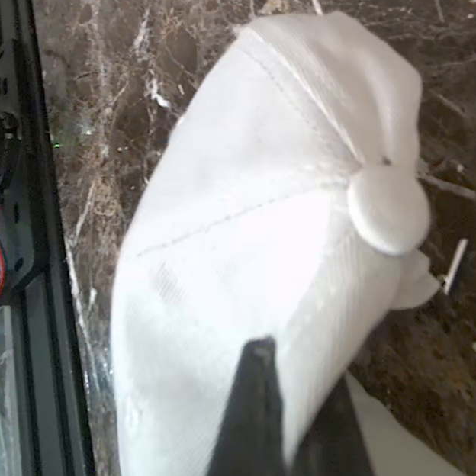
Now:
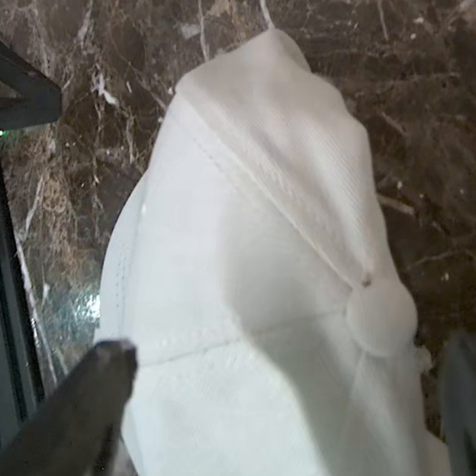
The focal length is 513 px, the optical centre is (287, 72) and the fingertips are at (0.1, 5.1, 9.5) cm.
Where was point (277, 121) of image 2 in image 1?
[334, 38]
